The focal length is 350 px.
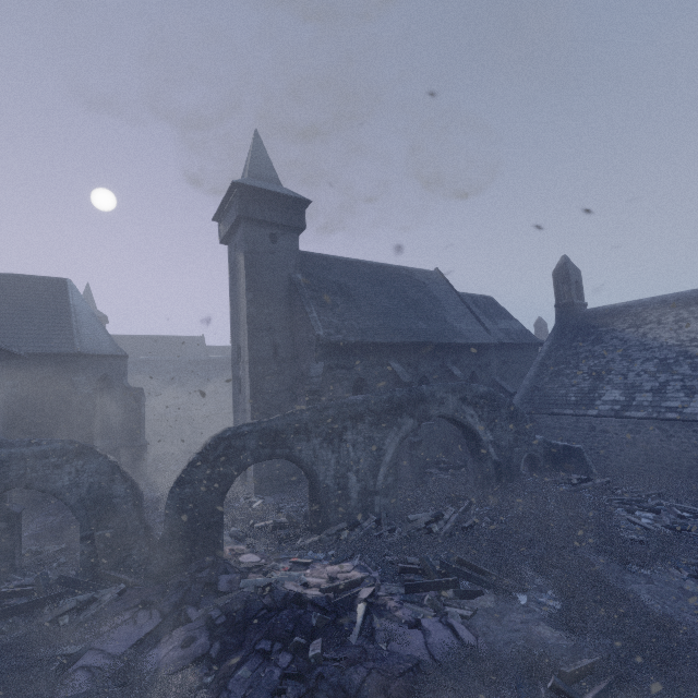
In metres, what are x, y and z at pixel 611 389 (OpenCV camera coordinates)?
(13.47, 2.10, 17.92)

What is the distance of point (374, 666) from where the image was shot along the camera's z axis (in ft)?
19.2

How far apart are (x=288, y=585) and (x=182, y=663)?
94.0 inches

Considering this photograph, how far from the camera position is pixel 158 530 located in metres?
12.5

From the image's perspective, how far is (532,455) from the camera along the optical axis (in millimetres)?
16547

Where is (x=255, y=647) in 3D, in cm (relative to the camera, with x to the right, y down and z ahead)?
(-170, 543, 635)

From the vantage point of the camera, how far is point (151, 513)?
1466cm

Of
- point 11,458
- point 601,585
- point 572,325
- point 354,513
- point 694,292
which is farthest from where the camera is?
point 572,325

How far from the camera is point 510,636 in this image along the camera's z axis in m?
6.90

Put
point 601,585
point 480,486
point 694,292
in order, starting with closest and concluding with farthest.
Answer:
point 601,585 → point 480,486 → point 694,292

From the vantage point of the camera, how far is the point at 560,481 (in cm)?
1522

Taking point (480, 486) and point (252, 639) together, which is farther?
point (480, 486)

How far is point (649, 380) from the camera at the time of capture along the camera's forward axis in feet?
55.6

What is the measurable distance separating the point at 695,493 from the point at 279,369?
17827 mm

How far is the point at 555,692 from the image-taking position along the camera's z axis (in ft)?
17.1

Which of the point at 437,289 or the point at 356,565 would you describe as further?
the point at 437,289

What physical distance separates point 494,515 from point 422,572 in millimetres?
4512

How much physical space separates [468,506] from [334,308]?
11045 millimetres

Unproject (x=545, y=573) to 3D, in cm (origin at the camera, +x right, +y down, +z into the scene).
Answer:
(495, 564, 878)

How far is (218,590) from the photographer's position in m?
8.30

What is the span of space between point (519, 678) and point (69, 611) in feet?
31.3

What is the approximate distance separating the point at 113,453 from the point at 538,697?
21300mm

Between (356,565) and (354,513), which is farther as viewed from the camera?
(354,513)
